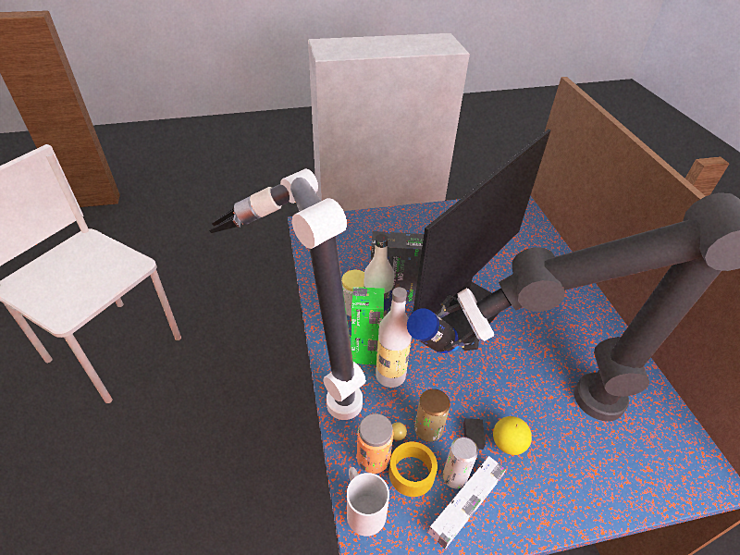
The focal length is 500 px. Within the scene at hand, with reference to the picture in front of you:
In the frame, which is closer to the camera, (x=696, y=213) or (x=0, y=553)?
(x=696, y=213)

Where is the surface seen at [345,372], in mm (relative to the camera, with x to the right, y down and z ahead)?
(-53, 203, 1072)

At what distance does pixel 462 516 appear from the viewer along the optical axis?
0.985m

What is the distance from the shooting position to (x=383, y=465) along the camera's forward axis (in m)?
1.059

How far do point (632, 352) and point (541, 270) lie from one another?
0.280 metres

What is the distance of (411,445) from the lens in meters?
1.076

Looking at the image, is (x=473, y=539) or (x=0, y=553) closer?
(x=473, y=539)

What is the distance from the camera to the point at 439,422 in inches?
42.25

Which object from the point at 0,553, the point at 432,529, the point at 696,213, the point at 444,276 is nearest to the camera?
the point at 696,213

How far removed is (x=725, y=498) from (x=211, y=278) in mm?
2208

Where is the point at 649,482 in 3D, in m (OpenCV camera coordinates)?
(0.608, 0.445, 1.084)

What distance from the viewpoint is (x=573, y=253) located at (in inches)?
38.38

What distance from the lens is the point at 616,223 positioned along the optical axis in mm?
1394

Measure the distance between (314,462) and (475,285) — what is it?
3.089ft

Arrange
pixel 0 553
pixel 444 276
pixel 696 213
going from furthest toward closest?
pixel 0 553 > pixel 444 276 > pixel 696 213

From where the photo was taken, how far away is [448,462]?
101.9 centimetres

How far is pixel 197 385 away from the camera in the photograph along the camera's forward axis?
2101 millimetres

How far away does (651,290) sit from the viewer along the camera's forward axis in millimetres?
1293

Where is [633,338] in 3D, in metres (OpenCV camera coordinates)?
(0.545, 0.126, 1.035)

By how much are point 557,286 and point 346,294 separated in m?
0.559

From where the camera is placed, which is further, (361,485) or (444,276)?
(444,276)

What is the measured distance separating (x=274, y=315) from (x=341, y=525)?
1477 millimetres

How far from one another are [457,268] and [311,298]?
456mm
